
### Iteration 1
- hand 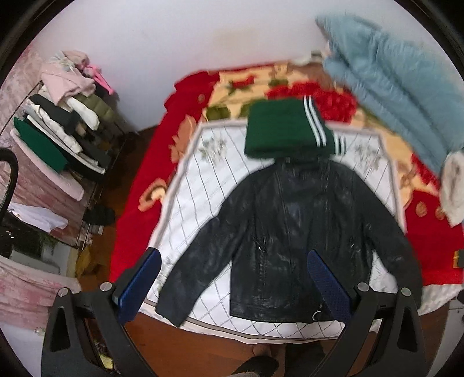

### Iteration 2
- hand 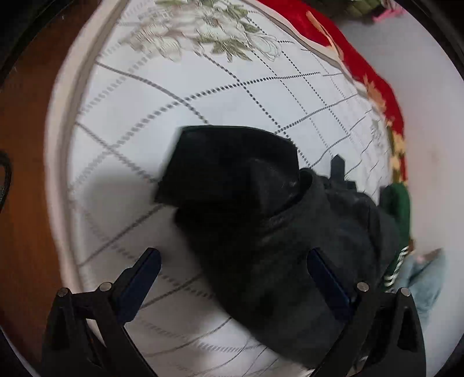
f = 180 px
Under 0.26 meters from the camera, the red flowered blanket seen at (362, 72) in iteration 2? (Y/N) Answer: N.
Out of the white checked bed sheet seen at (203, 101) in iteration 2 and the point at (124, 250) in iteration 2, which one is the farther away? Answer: The white checked bed sheet seen at (203, 101) in iteration 2.
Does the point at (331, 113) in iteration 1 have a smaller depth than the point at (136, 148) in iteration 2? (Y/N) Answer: N.
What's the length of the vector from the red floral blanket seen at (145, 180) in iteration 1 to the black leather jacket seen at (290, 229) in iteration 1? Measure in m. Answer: Roughly 0.563 meters.
